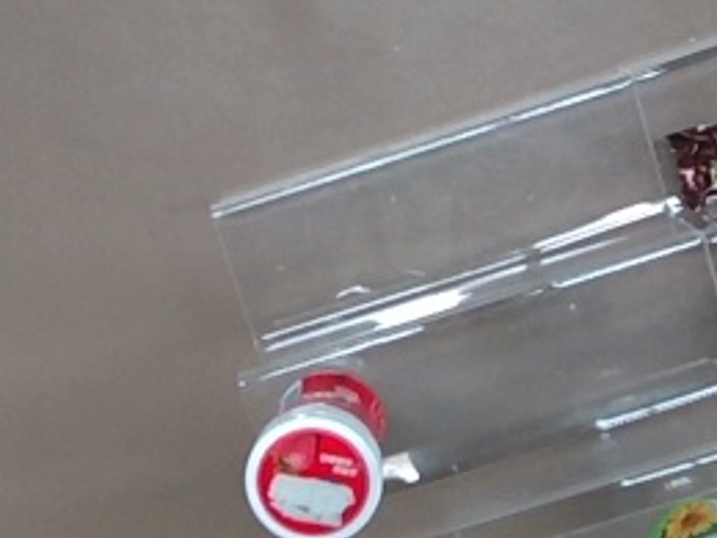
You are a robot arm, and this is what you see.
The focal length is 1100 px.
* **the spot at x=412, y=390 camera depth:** 0.590 metres.
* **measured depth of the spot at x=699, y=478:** 0.473 metres.
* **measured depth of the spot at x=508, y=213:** 0.576 metres.
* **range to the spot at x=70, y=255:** 0.603 metres.
